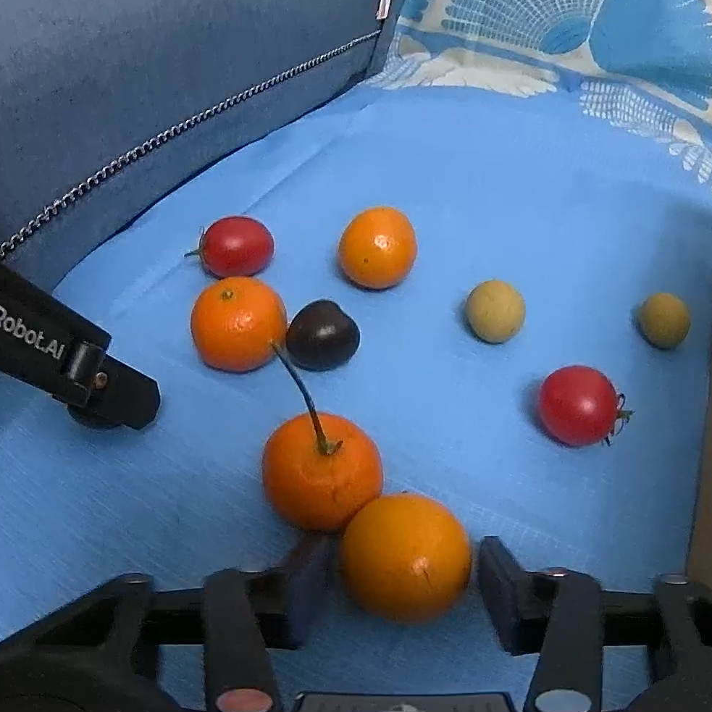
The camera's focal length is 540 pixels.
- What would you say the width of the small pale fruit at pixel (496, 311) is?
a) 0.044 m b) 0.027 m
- b) 0.027 m
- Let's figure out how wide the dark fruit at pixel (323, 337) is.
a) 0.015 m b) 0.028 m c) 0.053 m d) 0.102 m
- b) 0.028 m
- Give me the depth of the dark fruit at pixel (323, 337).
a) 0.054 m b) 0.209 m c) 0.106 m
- b) 0.209 m
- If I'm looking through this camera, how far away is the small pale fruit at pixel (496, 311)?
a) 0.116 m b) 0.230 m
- b) 0.230 m
